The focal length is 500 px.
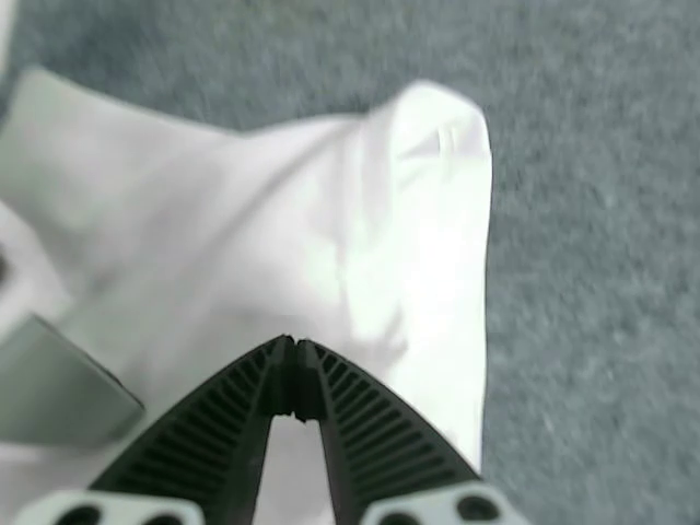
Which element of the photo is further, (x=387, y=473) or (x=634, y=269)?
(x=634, y=269)

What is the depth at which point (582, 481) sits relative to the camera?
150 millimetres

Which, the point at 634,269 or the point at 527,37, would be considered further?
the point at 527,37

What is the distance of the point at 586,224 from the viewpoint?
0.178 meters

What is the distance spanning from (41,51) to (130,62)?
0.046 metres

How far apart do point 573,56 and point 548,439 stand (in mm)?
149

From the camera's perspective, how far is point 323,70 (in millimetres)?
211

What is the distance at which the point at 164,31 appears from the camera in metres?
0.228

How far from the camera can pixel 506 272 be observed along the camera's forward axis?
6.86 inches

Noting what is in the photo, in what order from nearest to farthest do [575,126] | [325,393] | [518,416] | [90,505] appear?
[90,505] → [325,393] → [518,416] → [575,126]

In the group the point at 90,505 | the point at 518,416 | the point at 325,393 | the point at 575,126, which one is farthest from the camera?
the point at 575,126

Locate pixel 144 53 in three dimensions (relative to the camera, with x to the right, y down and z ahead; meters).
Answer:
(-0.089, -0.092, 0.224)

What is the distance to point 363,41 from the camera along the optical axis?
215mm

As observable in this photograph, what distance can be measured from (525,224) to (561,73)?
2.71 inches

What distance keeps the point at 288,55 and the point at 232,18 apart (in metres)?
0.036

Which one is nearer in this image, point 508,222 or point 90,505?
point 90,505

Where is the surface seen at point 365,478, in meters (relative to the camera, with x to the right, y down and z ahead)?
(0.004, 0.037, 0.084)

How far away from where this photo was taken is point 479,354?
0.521ft

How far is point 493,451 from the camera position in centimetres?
15.5

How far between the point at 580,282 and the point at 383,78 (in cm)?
11.1

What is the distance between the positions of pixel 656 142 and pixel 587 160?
0.088ft

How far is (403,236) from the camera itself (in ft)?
0.502

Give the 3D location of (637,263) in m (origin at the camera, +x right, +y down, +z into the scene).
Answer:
(0.100, 0.002, 0.172)
